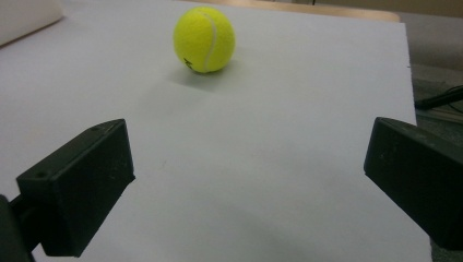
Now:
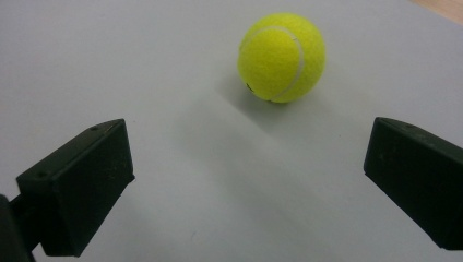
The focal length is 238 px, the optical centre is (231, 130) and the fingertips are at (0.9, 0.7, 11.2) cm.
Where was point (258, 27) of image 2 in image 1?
[182, 17]
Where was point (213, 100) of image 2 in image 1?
[163, 84]
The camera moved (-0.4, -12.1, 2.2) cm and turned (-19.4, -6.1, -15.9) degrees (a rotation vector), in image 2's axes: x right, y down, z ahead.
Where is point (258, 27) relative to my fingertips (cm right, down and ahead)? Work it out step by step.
Same point in image 1: (182, 17)
Lens distortion: small
With the camera's turn undone = (182, 17) rotated by (19.4, 6.1, 15.9) degrees = (252, -112)
Parallax in y = -112 - 27 = -139 px
Pixels from centre = -112 - 130 = -242 px
Depth = (focal length * move down - pixels from centre * move ahead) / parallax = (238 * (-12.1) - (-242) * 2.2) / (-139) = (-2879.8 - (-532.4)) / (-139) = -2347.4 / (-139) = 16.9 cm
Right of the camera = (x - centre x) * depth / focal length = (258 - 231) * 16.9 / 238 = 1.9 cm
Down from the camera = (y - centre y) * depth / focal length = (27 - 130) * 16.9 / 238 = -7.3 cm
Offset = (right, down, depth) - fingertips = (1.9, -7.3, 16.9) - (0.9, 0.7, 11.2) = (1.0, -8.0, 5.7) cm
Between the fingers? no
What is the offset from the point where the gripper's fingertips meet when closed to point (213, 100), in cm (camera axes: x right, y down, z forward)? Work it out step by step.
Same point in image 1: (163, 84)
Lens distortion: small
With the camera's turn undone = (163, 84) rotated by (19.4, 6.1, 15.9) degrees = (211, -23)
Parallax in y = -23 - 100 = -123 px
Pixels from centre = -23 - 130 = -153 px
Depth = (focal length * move down - pixels from centre * move ahead) / parallax = (238 * (-12.1) - (-153) * 2.2) / (-123) = (-2879.8 - (-336.6)) / (-123) = -2543.2 / (-123) = 20.7 cm
Right of the camera = (x - centre x) * depth / focal length = (213 - 231) * 20.7 / 238 = -1.6 cm
Down from the camera = (y - centre y) * depth / focal length = (100 - 130) * 20.7 / 238 = -2.6 cm
Offset = (right, down, depth) - fingertips = (-1.6, -2.6, 20.7) - (0.9, 0.7, 11.2) = (-2.5, -3.3, 9.5) cm
Between the fingers? no
